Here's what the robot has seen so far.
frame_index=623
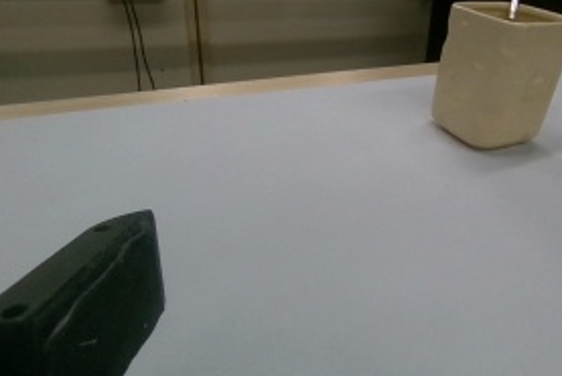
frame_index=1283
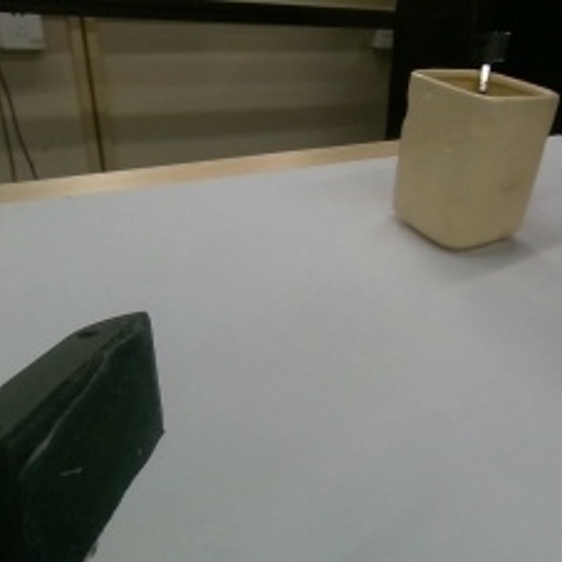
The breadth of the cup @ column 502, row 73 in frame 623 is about 3.8 in.
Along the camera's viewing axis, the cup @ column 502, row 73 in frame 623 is 13.5 in out.
